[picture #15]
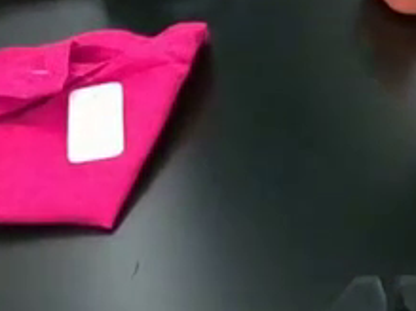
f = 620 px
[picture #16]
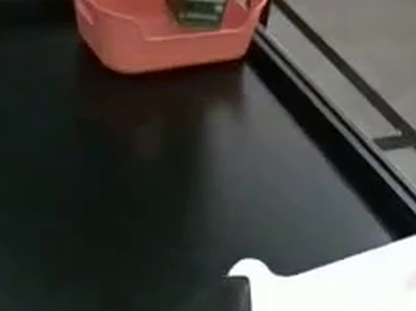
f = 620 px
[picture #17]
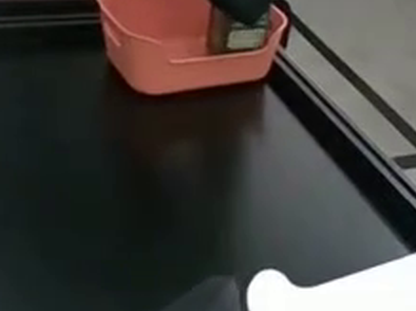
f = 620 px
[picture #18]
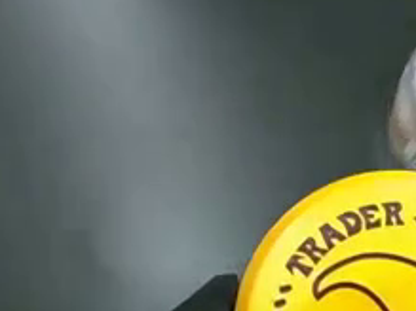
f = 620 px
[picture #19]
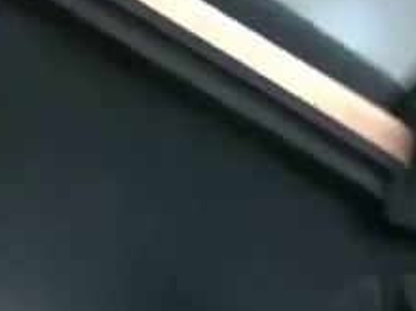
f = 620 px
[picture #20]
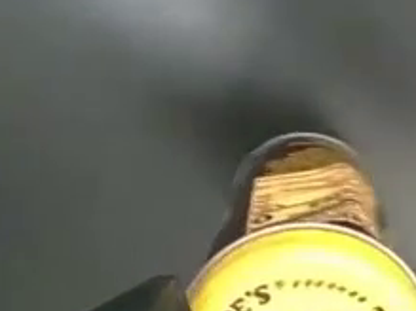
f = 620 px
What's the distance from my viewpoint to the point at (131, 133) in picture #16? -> 49.2 centimetres
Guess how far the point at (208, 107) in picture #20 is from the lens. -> 20.5 centimetres
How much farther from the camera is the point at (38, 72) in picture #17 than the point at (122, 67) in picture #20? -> 37.6 centimetres
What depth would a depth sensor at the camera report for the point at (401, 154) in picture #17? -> 204.3 centimetres
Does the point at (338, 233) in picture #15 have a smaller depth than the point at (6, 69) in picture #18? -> nope
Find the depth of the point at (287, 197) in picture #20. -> 13.0 centimetres
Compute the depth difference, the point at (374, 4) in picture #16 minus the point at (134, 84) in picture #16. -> 241.3 centimetres
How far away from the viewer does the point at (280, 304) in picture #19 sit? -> 25.6 centimetres
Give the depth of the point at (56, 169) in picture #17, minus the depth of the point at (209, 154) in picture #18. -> 24.1 centimetres
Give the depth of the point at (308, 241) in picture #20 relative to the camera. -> 10.0 centimetres
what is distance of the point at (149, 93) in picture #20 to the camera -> 20.7 centimetres
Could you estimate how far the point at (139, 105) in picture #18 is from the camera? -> 24.2 centimetres
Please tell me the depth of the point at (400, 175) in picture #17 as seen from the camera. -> 47.9 centimetres
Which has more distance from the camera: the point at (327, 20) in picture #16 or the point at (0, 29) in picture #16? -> the point at (327, 20) in picture #16
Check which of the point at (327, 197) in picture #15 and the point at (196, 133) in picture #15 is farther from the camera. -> the point at (196, 133) in picture #15
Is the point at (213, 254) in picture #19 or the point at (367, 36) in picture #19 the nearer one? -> the point at (213, 254) in picture #19
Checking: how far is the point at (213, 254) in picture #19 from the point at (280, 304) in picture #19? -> 3.5 centimetres
